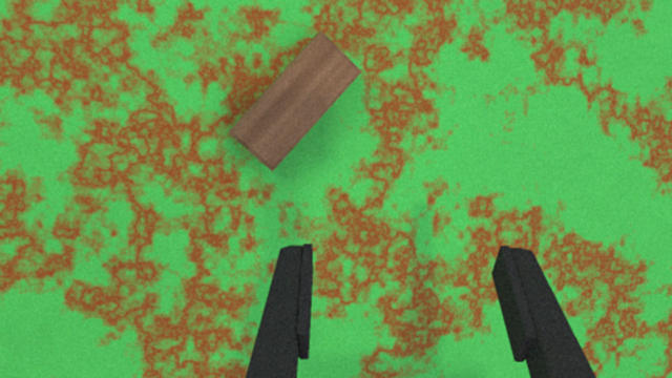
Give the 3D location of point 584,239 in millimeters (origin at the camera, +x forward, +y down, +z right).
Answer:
(251, 24, 117)

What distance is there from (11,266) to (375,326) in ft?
0.473

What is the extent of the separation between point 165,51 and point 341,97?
0.069 m

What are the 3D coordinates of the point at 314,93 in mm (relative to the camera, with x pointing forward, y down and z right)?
(199, -35, -8)

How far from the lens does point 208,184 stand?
0.207 metres

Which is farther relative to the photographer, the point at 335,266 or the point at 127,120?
the point at 335,266

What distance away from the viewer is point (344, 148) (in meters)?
0.217

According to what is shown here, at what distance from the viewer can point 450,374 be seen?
0.803 feet

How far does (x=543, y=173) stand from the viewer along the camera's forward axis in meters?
0.240

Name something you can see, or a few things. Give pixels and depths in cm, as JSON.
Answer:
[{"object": "block", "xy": [295, 101], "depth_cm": 19.7}]

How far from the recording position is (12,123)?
18.8cm

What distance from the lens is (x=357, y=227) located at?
0.733 feet

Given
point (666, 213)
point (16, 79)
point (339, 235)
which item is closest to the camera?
point (16, 79)

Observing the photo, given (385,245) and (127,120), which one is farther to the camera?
(385,245)

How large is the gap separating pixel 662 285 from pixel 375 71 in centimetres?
18.1

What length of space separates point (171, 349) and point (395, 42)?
0.152 m

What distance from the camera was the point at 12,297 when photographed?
0.196 m

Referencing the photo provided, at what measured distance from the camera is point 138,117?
0.197m
